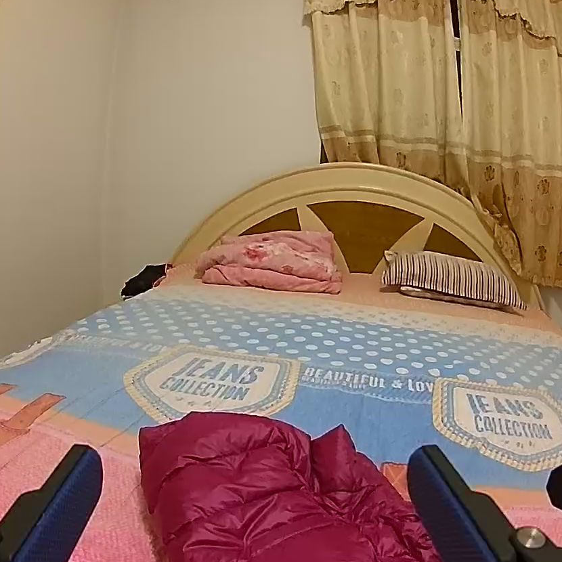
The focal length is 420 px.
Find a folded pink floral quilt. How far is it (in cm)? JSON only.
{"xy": [274, 262], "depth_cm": 159.0}
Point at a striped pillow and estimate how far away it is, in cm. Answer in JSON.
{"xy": [452, 277], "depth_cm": 154.5}
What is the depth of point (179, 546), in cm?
29.4
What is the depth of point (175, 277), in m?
1.75
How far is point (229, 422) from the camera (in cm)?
41.9
